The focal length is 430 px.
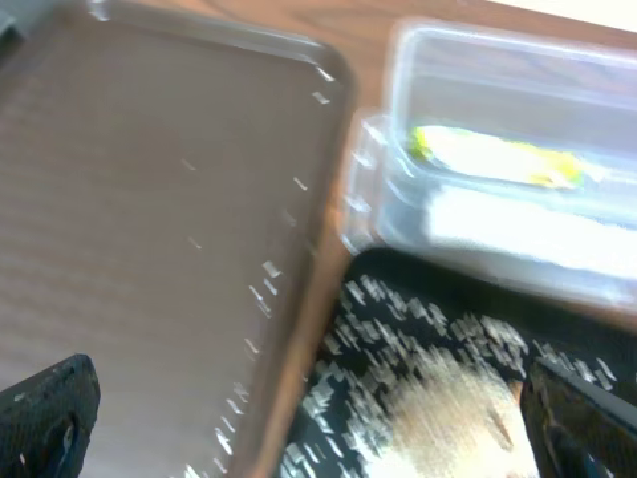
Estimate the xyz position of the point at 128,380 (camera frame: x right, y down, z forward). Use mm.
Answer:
(-118, 87, 261)

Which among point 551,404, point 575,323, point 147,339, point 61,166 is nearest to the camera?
point 551,404

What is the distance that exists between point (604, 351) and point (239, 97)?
342mm

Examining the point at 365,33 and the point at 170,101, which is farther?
the point at 365,33

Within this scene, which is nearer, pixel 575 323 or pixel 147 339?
pixel 147 339

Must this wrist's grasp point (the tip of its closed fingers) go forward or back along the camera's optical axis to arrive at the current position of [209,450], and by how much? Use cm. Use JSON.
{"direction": "forward", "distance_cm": 15.2}

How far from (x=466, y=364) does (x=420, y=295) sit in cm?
5.4

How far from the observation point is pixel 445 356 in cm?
28.6

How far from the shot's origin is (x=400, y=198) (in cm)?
32.8

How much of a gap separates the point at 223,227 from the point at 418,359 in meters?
0.17

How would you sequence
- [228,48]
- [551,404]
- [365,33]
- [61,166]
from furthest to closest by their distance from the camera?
1. [365,33]
2. [228,48]
3. [61,166]
4. [551,404]

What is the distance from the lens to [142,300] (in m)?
0.29

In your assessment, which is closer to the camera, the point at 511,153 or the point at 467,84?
the point at 467,84

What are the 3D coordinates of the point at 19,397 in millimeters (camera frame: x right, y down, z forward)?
(-50, 26, 70)

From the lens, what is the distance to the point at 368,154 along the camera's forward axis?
0.36 m

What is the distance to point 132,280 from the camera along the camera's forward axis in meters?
0.29

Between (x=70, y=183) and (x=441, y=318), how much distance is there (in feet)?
0.96

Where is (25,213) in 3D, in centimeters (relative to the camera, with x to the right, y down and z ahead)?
(-21.6, -1.9, 30.8)

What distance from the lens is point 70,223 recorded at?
307mm

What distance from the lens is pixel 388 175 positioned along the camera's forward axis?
34.3cm

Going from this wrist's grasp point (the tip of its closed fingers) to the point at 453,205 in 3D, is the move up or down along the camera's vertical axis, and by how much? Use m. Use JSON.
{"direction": "up", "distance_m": 0.060}

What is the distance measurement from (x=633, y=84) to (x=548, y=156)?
0.07 meters

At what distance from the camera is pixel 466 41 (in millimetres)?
284

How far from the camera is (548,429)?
0.09 m

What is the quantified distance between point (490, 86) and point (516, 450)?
239 millimetres

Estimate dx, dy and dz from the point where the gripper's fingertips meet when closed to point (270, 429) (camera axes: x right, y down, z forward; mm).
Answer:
(-26, 79, 160)

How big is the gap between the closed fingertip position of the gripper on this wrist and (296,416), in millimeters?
181
